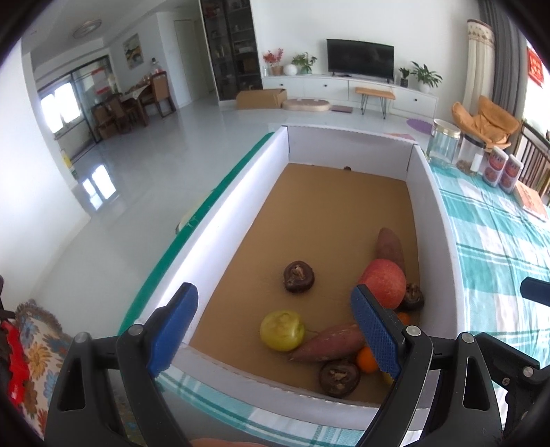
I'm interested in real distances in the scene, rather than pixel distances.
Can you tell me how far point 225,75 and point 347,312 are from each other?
3.517 metres

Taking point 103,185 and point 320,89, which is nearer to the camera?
point 103,185

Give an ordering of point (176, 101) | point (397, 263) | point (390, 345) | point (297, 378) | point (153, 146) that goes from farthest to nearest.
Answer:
point (176, 101) → point (153, 146) → point (397, 263) → point (297, 378) → point (390, 345)

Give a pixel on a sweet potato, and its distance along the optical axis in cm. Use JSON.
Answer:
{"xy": [389, 246], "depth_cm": 27.2}

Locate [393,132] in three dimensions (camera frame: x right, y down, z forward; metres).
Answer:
(1.193, -0.913, 1.779)

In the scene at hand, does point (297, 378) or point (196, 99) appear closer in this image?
point (297, 378)

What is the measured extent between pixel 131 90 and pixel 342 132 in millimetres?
4639

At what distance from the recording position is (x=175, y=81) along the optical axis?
3.123m

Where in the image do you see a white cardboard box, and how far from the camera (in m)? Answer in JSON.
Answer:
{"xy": [445, 220], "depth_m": 0.211}

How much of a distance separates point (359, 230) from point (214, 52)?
11.446ft

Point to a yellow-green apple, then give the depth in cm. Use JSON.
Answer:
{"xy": [281, 330], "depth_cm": 20.3}

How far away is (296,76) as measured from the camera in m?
2.368

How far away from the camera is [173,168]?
184.0cm

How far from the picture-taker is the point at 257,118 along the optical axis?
2.408m

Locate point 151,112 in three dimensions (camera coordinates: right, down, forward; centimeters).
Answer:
(-246.8, -224.8, 338.9)

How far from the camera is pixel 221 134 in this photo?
2.216 metres

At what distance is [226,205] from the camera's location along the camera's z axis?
291 mm

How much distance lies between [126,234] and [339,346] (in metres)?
1.630

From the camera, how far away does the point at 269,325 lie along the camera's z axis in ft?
0.693

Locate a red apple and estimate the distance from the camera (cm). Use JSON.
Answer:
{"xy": [382, 284], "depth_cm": 20.5}

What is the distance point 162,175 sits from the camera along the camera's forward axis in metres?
1.786
